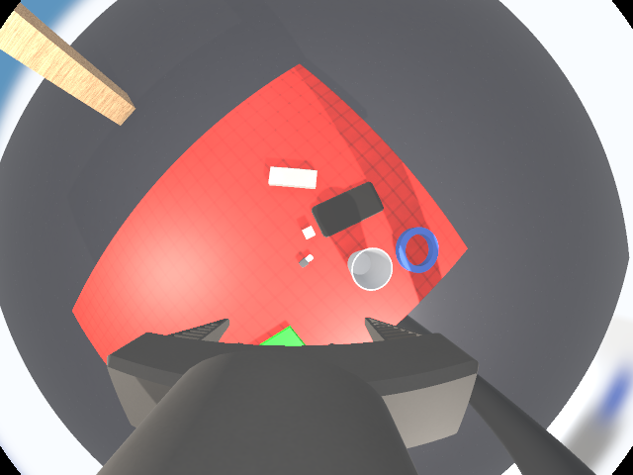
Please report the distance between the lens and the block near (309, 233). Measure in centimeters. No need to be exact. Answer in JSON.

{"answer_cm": 50}

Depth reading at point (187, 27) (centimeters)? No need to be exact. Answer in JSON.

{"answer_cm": 124}

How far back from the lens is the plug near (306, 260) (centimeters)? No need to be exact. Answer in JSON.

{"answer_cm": 51}

